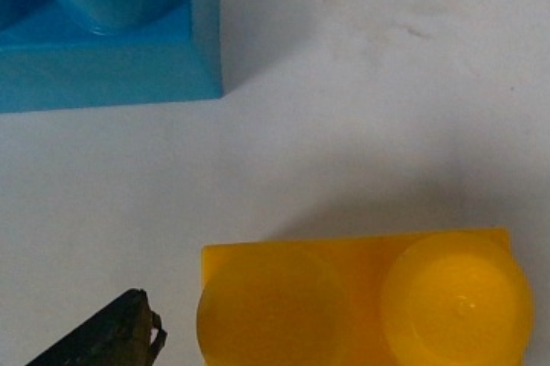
[request] Horizontal alignment with the blue brick at (22,11) requires moving which way, left or right?
[reply] left
[request] In the direction the gripper is pointing, how far off is the blue brick at (22,11)?
[reply] ~5.0 centimetres
[request] How far above or below the gripper's pointing line does the blue brick at (22,11) sit in the in-hand camera?
[reply] up by 3.8 centimetres
